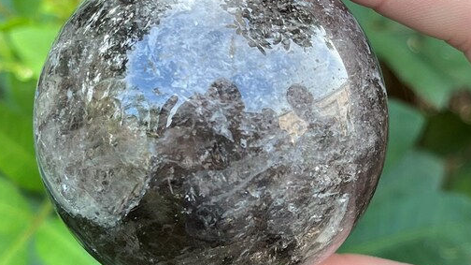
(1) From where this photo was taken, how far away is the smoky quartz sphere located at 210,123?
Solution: 15.6 centimetres, roughly.
